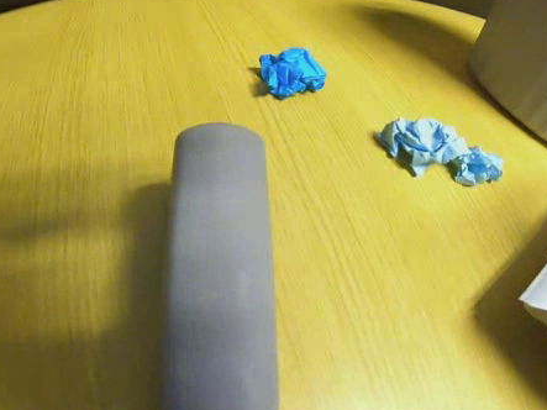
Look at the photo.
The spot at <212, 48> and the spot at <515, 353>: which one is nearer to the camera? Return JSON.
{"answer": "spot at <515, 353>"}

So how far away from us is the spot at <483, 368> in this picture (cm)? Return JSON.
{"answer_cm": 17.0}

I'd like the distance from the camera to the spot at <288, 220>. Use cm. Return JSON.
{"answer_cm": 20.1}

Work out how far the spot at <290, 253> is from the camera's viewpoint. Use cm. Return JSON.
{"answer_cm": 18.9}

Give me the direct distance from the spot at <290, 253> to the spot at <288, 220>. Use cm. Return JSON.
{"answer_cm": 2.2}

What depth would a depth sensor at the camera report for the spot at <304, 183> (cm)? Return JSON.
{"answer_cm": 22.0}

Find the distance between the spot at <208, 31> and the camera. Use cm. Return JSON.
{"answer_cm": 32.1}

Give an estimate of the distance between the spot at <304, 183> and the spot at <515, 353>. Use cm. Return JSON.
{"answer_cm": 16.2}

